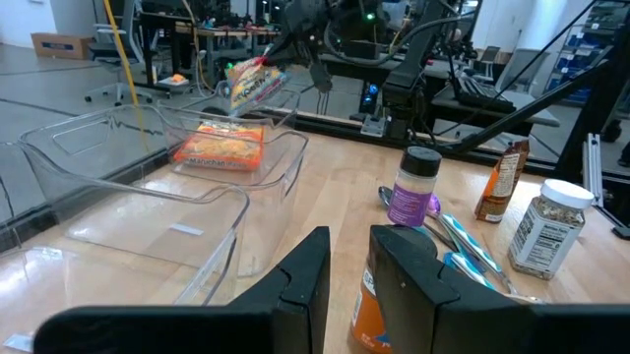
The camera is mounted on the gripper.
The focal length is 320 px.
distance from camera to point [563, 88]: 0.609 metres
sensor-to-point [456, 116] distance: 0.982 metres
depth order point [190, 326] vs point [301, 230] - farther: point [301, 230]
